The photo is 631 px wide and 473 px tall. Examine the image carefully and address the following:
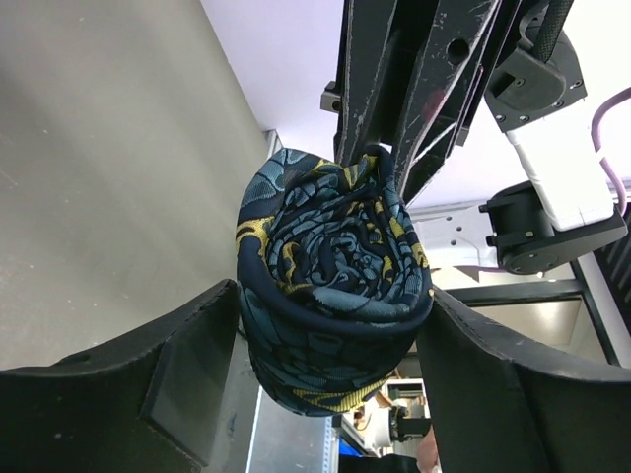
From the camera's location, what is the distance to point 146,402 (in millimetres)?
75

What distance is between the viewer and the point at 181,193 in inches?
17.21

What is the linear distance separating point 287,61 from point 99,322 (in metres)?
0.51

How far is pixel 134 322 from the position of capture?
0.34 meters

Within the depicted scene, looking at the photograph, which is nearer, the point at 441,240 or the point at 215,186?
the point at 441,240

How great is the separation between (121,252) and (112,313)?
0.178 feet

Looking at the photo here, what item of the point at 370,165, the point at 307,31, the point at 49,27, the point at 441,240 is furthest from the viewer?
the point at 307,31

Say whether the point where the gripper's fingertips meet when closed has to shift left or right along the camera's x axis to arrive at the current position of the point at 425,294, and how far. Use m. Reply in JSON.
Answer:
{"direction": "right", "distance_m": 0.028}

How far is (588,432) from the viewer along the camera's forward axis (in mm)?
53

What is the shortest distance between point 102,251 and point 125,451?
0.29 meters

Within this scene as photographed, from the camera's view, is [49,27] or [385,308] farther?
[49,27]

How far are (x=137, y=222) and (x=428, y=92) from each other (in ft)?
1.01

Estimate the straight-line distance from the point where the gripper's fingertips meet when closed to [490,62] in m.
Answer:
0.13

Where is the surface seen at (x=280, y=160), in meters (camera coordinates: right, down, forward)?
(-0.013, -0.025, 0.124)

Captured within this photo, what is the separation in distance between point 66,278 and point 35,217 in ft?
0.16

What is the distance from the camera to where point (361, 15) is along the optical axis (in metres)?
0.14

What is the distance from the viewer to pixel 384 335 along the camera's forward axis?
9.4 centimetres

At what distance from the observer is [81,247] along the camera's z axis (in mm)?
300

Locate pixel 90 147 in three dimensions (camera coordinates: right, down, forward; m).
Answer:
(-0.193, -0.075, 0.319)

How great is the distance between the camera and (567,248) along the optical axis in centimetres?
40.6

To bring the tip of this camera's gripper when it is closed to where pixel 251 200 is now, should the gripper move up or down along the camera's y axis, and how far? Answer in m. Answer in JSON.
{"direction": "up", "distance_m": 0.030}

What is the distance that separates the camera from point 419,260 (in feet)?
0.38

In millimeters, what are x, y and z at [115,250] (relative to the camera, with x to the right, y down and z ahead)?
(-178, 12, 333)

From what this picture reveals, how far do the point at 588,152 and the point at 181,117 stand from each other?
41.8cm

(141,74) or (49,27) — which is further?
(141,74)

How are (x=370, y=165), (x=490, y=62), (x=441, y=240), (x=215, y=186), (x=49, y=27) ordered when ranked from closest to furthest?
(x=370, y=165)
(x=490, y=62)
(x=49, y=27)
(x=441, y=240)
(x=215, y=186)

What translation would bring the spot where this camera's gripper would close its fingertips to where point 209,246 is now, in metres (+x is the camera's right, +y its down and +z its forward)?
(-0.139, -0.007, 0.331)
